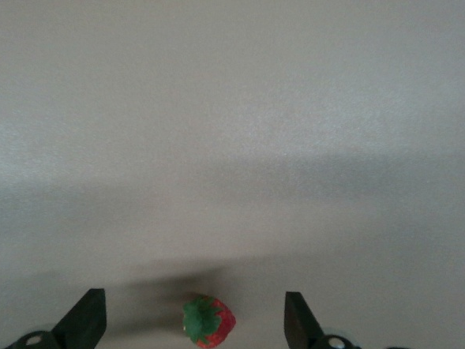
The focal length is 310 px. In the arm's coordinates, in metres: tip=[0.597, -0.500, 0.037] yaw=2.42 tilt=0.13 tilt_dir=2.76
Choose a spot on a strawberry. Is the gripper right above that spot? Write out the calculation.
Strawberry: pixel (209, 320)
Where the gripper would land: (191, 283)
Error right in the picture ≈ 0.010 m
Error up in the picture ≈ -0.015 m
Picture right, in the arm's axes = (cos(yaw), sin(yaw)) = (cos(2.42), sin(2.42)) = (-0.751, 0.661)
Picture up, in the arm's axes = (-sin(yaw), cos(yaw)) = (-0.661, -0.751)
Move = error right · picture right + error up · picture up = 0.010 · (-0.751, 0.661) + (-0.015) · (-0.661, -0.751) = (0.002, 0.018) m
New position = tip + move = (0.597, -0.500) + (0.002, 0.018) = (0.599, -0.482) m
Distance to move = √(0.002² + 0.018²) = 0.018 m
Lined up (within 0.02 m)? 0.018 < 0.02, so yes
